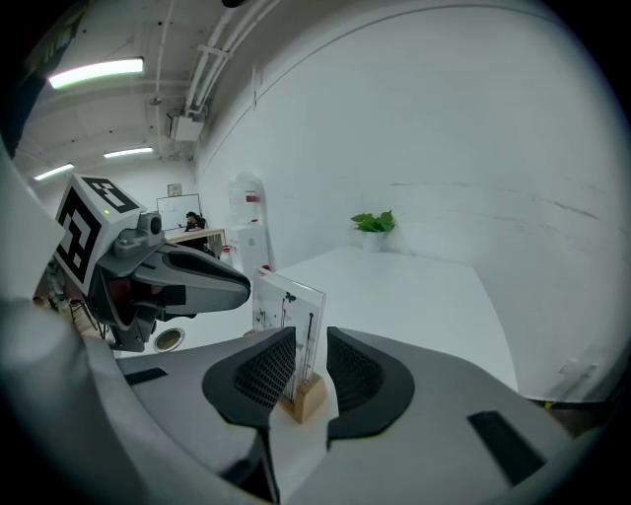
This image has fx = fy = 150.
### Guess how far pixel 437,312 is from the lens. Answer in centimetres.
around 26.6 cm

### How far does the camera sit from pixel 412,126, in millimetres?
around 429 mm

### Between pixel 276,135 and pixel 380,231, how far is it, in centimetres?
around 106.9 cm

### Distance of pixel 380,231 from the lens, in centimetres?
around 58.6 cm

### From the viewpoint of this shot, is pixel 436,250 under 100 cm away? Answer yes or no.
yes

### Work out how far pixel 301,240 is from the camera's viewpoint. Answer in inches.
around 40.9 in

